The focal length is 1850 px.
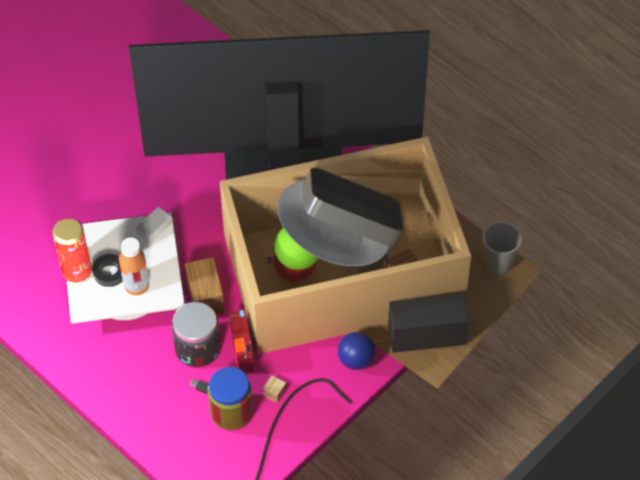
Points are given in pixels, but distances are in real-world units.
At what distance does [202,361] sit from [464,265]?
19.04 inches

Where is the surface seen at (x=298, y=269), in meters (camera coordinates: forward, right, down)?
(3.265, -0.038, 0.052)

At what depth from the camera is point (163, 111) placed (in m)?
3.27

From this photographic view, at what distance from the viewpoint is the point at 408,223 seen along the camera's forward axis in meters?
3.39

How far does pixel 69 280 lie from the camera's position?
322.9cm

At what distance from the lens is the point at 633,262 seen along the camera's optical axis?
4060 mm

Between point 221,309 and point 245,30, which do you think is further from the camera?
point 245,30

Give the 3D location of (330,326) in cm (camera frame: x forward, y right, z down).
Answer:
(322.8, 1.8, 15.1)

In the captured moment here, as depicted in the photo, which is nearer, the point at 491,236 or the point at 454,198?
the point at 491,236

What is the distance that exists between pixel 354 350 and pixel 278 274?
0.22 metres

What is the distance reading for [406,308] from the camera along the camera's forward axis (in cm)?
319.6

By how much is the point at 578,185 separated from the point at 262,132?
3.553ft

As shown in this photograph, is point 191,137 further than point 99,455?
No

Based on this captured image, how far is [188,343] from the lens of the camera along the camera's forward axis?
3.16m

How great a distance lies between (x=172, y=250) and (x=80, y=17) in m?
0.64

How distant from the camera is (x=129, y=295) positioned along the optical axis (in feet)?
10.57

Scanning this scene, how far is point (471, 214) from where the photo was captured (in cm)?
413.1
